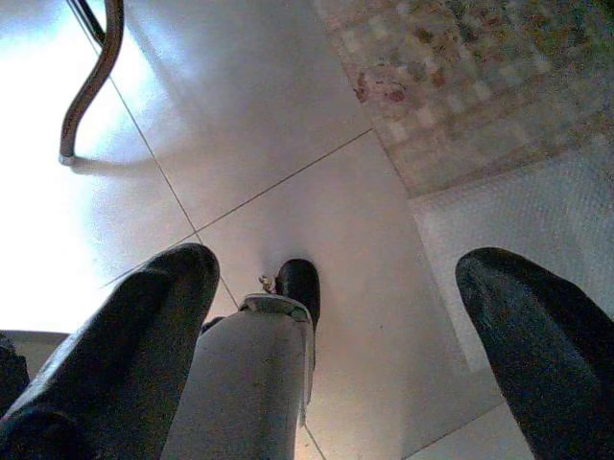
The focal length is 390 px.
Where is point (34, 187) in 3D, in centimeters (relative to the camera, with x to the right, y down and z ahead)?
(-45.8, -6.4, 64.7)

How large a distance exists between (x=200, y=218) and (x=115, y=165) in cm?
17.0

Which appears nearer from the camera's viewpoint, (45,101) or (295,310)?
(295,310)

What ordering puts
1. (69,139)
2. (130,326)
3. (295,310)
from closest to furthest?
(130,326) → (295,310) → (69,139)

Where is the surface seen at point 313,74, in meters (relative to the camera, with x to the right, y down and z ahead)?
(0.012, -0.251, 0.640)

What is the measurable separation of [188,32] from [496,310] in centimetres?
69.5

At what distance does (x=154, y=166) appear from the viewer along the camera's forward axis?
2.091 ft

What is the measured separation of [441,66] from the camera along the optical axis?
2.091ft

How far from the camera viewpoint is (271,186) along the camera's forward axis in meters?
0.63

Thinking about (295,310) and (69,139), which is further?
(69,139)

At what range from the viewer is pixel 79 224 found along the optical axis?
64.2cm

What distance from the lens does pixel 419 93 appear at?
2.091ft

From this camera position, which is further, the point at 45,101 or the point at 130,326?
the point at 45,101

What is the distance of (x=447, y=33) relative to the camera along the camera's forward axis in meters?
0.64

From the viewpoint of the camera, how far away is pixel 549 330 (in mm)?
68

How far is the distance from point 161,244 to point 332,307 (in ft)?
0.98

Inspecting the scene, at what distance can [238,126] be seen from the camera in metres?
0.64

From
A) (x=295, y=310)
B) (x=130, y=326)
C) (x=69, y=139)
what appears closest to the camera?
(x=130, y=326)

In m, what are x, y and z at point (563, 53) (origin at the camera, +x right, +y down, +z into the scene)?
(0.423, -0.283, 0.630)

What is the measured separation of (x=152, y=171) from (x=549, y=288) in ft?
2.12

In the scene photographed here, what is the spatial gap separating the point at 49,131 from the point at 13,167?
0.281ft

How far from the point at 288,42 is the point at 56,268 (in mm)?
542

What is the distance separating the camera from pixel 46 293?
64.3cm
